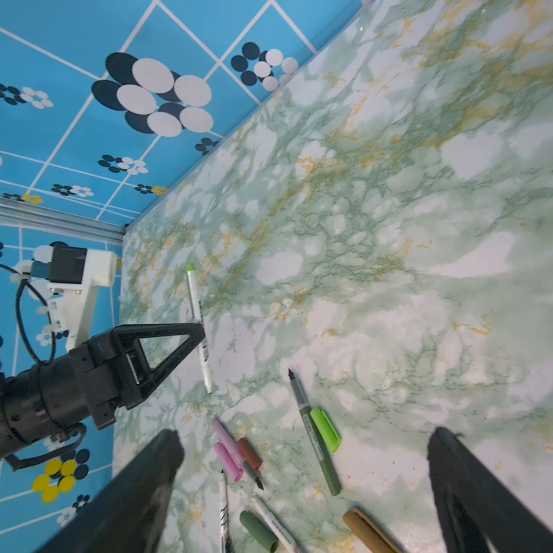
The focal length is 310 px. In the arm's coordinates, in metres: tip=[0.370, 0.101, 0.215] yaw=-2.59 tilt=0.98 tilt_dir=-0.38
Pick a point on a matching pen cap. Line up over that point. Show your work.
Matching pen cap: at (318, 415)
Spot straight below the gripper: (471, 390)
Offset right in the image ≈ -0.145 m
Offset up in the image ≈ -0.031 m
Image right, in the arm's axes = (cos(yaw), sin(yaw)) = (cos(-2.59), sin(-2.59)) = (-0.852, -0.524)
Image up, in the arm's axes = (-sin(yaw), cos(yaw)) = (0.524, -0.852)
Move = offset right * image right + offset up * image up = -0.145 * (-0.852, -0.524) + (-0.031) * (0.524, -0.852) = (0.107, 0.102) m
Goal = tip + move = (0.370, 0.101) + (0.107, 0.102) = (0.477, 0.203) m
Length of the move = sqrt(0.107^2 + 0.102^2) = 0.148 m
Lined up before the move (within 0.02 m)? 0.148 >= 0.02, so no
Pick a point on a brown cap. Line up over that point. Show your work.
Brown cap: at (244, 446)
Spot straight below the gripper: (471, 390)
Offset right in the image ≈ -0.264 m
Offset up in the image ≈ -0.076 m
Image right, in the arm's axes = (cos(yaw), sin(yaw)) = (cos(-2.59), sin(-2.59)) = (-0.852, -0.524)
Image up, in the arm's axes = (-sin(yaw), cos(yaw)) = (0.524, -0.852)
Move = offset right * image right + offset up * image up = -0.264 * (-0.852, -0.524) + (-0.076) * (0.524, -0.852) = (0.185, 0.203) m
Goal = tip + move = (0.370, 0.101) + (0.185, 0.203) = (0.555, 0.304) m
Length of the move = sqrt(0.185^2 + 0.203^2) = 0.275 m
Lined up before the move (within 0.02 m)? 0.275 >= 0.02, so no
